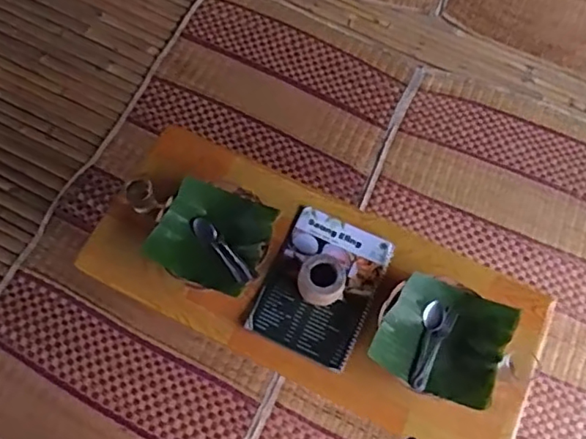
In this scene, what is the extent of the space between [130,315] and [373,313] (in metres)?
0.647

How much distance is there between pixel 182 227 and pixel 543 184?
3.598 feet

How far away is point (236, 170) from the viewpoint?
1.310m

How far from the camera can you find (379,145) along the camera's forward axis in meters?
1.686

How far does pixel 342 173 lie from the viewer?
1.634m

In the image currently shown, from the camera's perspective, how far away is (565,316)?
4.945 feet

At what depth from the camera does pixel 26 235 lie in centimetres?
151.3

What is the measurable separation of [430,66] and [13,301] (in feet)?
4.596

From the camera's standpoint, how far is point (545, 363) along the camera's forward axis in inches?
56.55

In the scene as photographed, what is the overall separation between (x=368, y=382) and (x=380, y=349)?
7.1cm

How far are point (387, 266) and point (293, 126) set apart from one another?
66.0 cm

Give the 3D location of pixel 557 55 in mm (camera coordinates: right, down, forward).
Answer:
(874, -542, 1866)

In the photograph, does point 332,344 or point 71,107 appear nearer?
point 332,344

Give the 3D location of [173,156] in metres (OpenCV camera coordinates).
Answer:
(-0.276, -0.146, 1.299)

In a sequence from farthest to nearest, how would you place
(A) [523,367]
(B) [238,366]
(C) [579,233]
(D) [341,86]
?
(D) [341,86] > (C) [579,233] > (B) [238,366] > (A) [523,367]

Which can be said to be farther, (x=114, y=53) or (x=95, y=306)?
(x=114, y=53)

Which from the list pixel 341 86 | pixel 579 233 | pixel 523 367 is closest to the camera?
pixel 523 367

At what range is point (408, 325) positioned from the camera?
1.121 m

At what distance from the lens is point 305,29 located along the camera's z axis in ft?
6.123

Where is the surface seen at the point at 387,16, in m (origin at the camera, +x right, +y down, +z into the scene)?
(0.317, -0.684, 1.897)

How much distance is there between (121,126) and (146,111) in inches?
3.40

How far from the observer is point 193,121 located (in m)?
1.682

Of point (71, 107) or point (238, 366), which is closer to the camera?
point (238, 366)
